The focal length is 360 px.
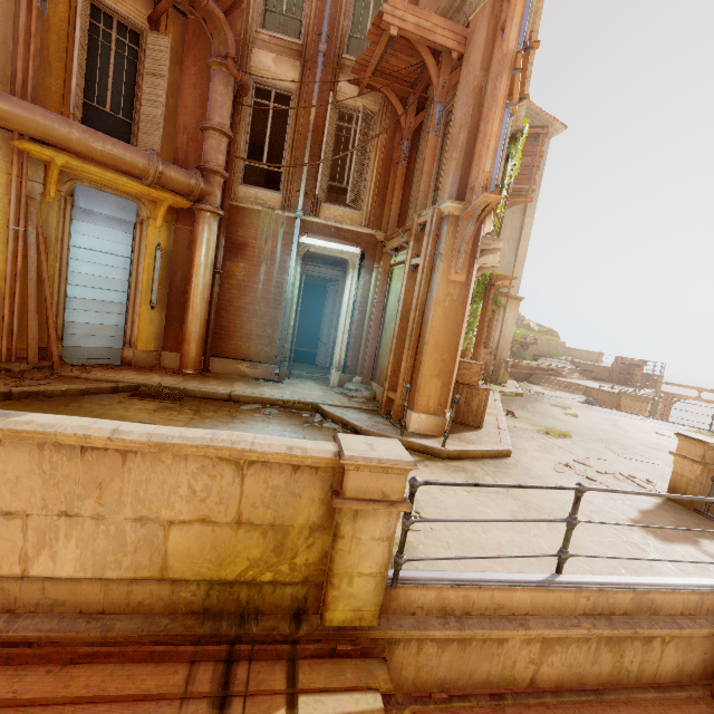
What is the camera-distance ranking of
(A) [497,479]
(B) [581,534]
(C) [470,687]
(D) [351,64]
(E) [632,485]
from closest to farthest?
(C) [470,687]
(B) [581,534]
(A) [497,479]
(E) [632,485]
(D) [351,64]

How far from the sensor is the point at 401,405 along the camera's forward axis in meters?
7.45

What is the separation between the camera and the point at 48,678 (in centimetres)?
245

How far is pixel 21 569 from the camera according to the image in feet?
8.53

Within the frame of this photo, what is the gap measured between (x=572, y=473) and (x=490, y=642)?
4.61m

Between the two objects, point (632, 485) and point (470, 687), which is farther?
point (632, 485)

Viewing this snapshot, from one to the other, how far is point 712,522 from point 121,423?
8.19 metres

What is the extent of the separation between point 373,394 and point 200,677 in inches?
287

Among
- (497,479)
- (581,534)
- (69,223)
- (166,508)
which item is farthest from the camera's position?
(69,223)

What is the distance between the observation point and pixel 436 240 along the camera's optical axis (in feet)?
23.3

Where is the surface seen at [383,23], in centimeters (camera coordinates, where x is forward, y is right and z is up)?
(712, 52, 664)

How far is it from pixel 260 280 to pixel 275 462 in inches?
299

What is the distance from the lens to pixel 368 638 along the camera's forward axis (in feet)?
10.0

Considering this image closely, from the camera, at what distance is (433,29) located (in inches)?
282

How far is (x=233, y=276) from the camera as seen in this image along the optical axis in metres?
9.44

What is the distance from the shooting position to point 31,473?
8.29 ft

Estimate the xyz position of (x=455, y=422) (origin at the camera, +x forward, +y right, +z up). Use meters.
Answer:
(8.55, 2.37, -1.56)

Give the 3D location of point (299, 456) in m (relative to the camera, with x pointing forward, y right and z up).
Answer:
(2.78, -0.45, -0.78)

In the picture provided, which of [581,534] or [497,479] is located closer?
[581,534]

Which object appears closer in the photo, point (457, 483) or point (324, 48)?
point (457, 483)

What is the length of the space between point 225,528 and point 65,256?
7896 millimetres

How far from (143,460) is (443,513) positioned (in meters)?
3.49

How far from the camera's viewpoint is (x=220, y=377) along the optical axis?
9242 millimetres
